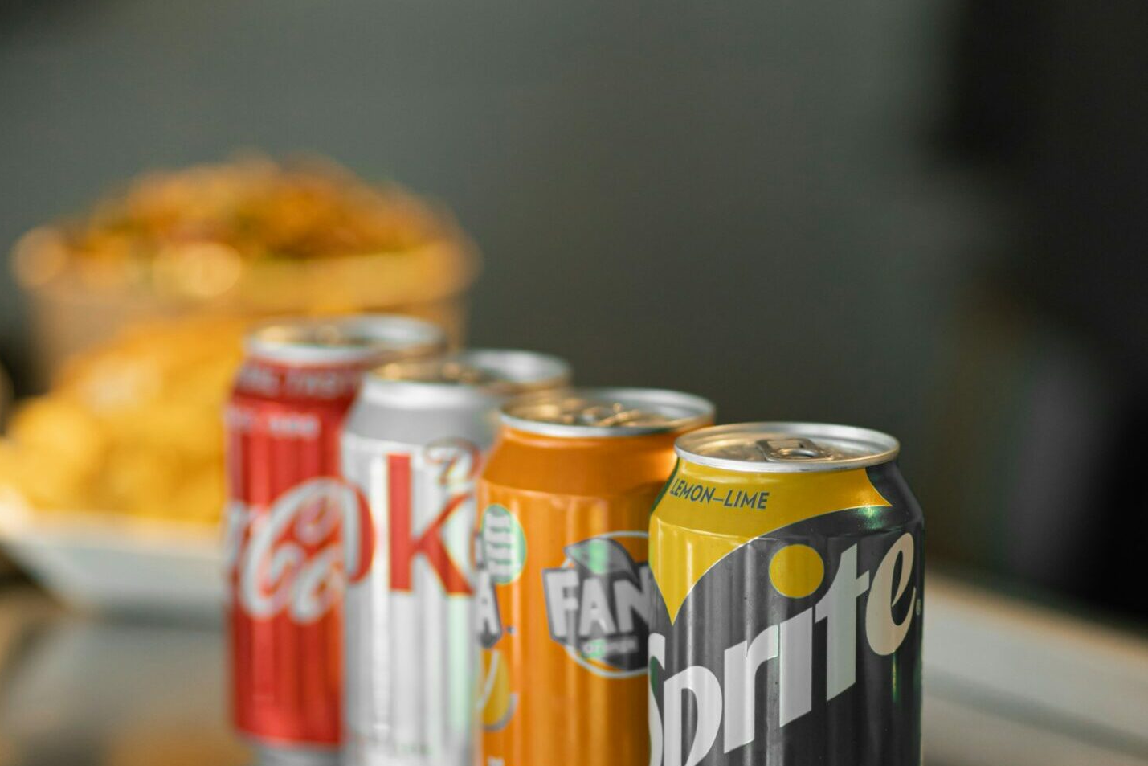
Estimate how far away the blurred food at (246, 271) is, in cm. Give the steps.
Edge pixels: (20, 285), (459, 227)
True span ≈ 16.0 cm
Span in the image = sqrt((459 - 20)^2 + (285 - 227)^2) = 443 px
Focal length ≈ 3920 px
Depth = focal length * true span / span in the image = 3920 * 16.0 / 443 = 141.6 cm
